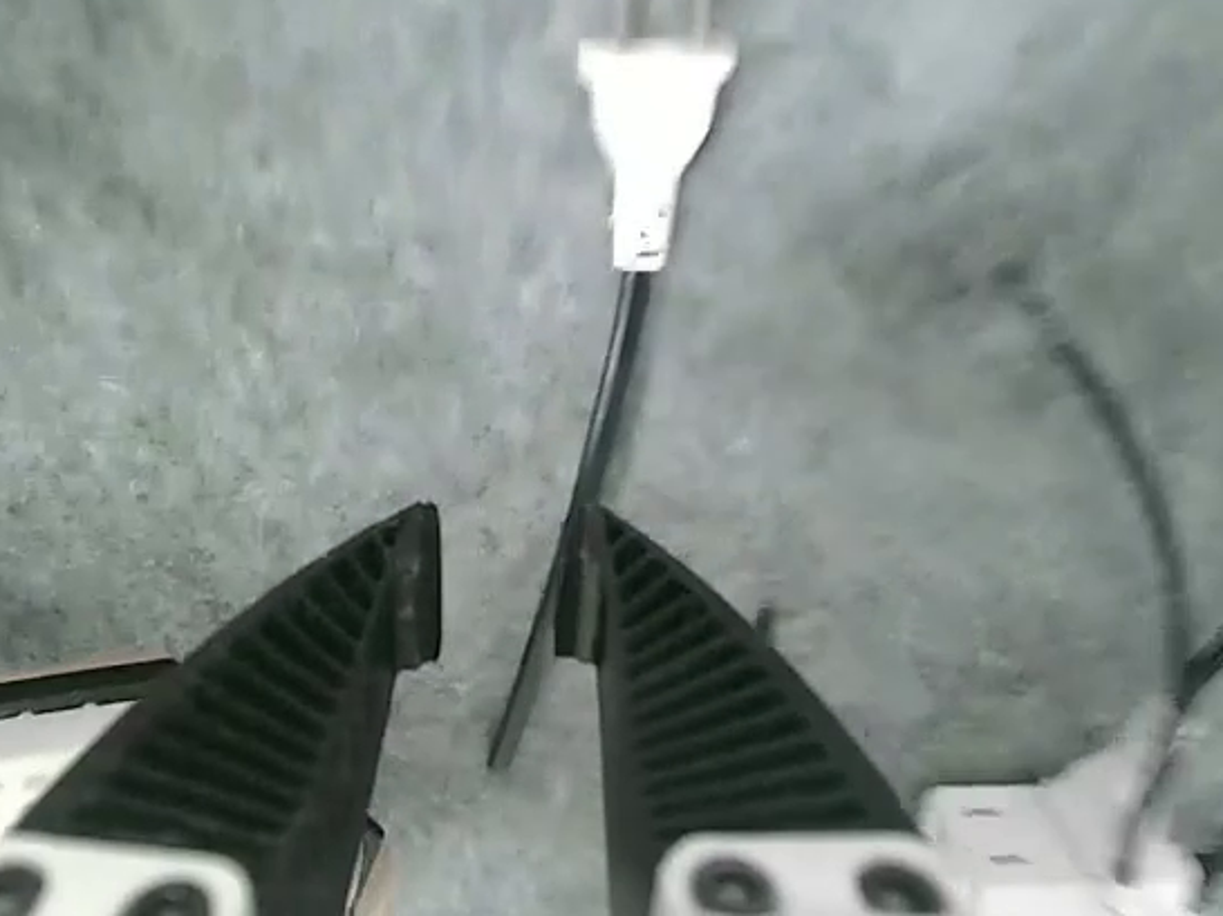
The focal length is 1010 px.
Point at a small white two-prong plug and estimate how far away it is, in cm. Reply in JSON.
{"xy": [652, 88], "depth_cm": 16.7}
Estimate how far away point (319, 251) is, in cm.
18.1
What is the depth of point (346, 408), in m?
0.195
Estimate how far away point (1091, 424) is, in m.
0.193
